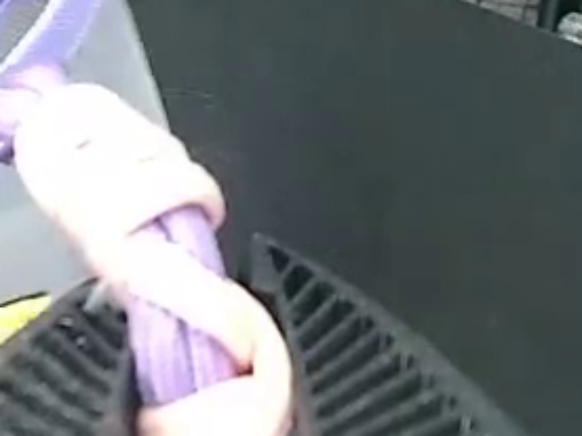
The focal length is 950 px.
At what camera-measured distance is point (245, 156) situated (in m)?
0.40

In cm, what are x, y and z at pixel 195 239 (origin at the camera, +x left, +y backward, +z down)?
(1.1, -11.4, 0.2)

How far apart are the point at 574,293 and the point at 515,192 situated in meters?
0.05

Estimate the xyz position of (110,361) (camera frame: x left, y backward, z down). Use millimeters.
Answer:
(20, -107, 16)

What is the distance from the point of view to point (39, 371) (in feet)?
0.34

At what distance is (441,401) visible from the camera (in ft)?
0.33

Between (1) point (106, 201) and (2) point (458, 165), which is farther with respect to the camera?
(2) point (458, 165)

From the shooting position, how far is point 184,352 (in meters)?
0.11

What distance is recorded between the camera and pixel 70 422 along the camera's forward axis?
0.319 ft

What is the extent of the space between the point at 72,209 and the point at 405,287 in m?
0.29

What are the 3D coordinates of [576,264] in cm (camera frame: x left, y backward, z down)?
(-12.1, -41.1, 1.9)

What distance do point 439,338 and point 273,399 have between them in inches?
11.34

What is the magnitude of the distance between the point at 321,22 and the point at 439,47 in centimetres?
5.6

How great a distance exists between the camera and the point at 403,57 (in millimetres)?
430

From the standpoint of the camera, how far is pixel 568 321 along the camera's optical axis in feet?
1.32

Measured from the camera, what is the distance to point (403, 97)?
42.3 cm

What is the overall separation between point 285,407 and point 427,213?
303 millimetres

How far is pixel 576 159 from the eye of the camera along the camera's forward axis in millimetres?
429

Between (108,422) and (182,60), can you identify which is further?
(182,60)

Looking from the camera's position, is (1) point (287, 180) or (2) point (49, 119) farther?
(1) point (287, 180)
